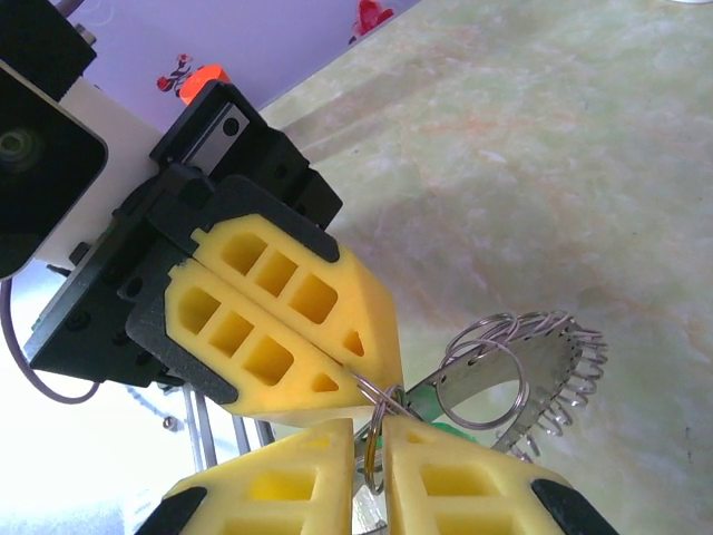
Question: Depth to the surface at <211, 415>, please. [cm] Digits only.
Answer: 35.6

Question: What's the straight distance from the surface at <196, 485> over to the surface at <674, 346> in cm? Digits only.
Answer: 27.9

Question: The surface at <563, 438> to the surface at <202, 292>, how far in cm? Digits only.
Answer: 22.7

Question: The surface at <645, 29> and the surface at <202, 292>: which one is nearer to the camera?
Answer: surface at <202, 292>

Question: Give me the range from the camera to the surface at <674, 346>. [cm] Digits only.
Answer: 25.0

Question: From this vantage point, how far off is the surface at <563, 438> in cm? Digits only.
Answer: 24.9

